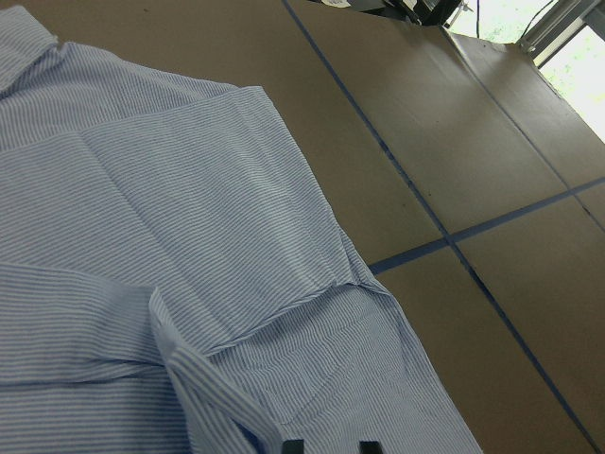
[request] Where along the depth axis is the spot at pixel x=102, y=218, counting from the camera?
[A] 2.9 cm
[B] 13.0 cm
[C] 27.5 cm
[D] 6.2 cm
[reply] C
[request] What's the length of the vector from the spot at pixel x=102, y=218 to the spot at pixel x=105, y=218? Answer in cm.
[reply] 0.2 cm
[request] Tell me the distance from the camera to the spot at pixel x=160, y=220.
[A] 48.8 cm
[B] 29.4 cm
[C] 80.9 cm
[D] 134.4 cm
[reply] B
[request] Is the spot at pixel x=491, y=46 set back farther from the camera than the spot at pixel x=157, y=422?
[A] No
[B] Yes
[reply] B
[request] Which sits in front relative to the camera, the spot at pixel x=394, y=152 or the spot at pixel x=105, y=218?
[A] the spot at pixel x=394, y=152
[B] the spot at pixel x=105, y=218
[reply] B
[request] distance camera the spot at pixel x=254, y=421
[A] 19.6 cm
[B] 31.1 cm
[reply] A
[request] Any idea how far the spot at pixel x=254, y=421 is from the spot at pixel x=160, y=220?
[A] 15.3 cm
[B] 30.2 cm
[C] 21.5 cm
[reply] A
